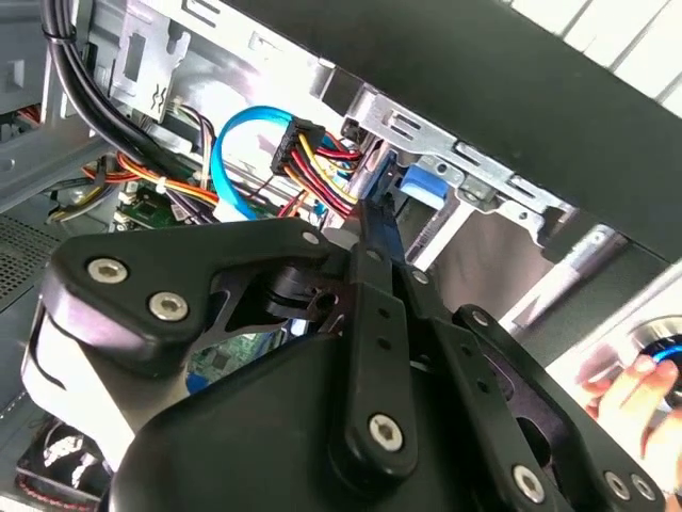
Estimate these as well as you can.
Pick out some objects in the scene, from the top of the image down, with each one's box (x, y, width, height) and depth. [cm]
- black cable bundle: [42, 0, 147, 180]; 18.4 cm
- silver metal bracket: [112, 0, 79, 122]; 23.8 cm
- silver metal bracket: [347, 85, 226, 158]; 15.1 cm
- orange wire: [117, 153, 101, 52]; 23.6 cm
- blue plastic latch: [400, 164, 49, 46]; 15.1 cm
- orange wire: [82, 167, 58, 16]; 29.6 cm
- green circuit board: [119, 187, 64, 42]; 32.1 cm
- silver metal bracket: [500, 225, 127, 110]; 14.5 cm
- green circuit board: [188, 334, 75, 49]; 43.5 cm

